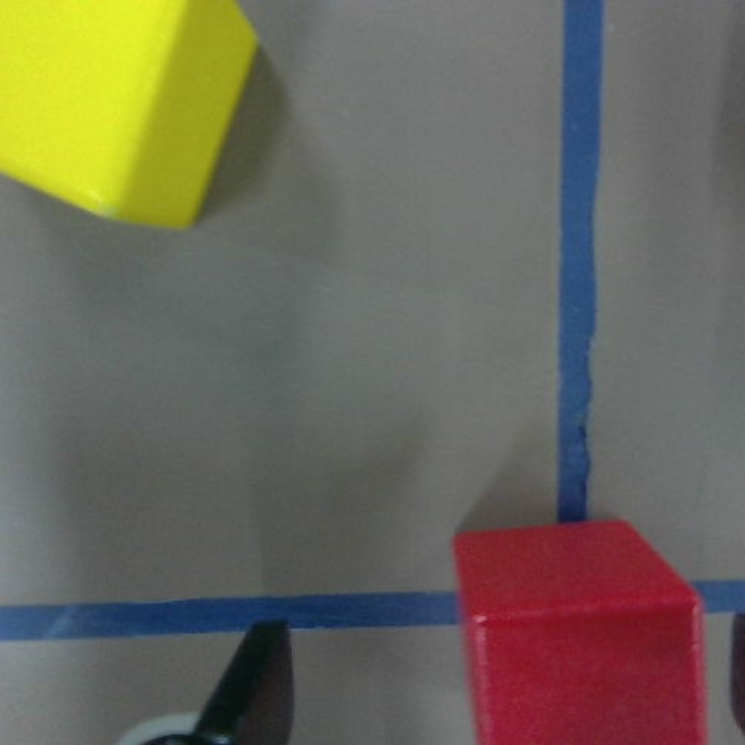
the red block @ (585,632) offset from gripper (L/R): 1.7 cm to the right.
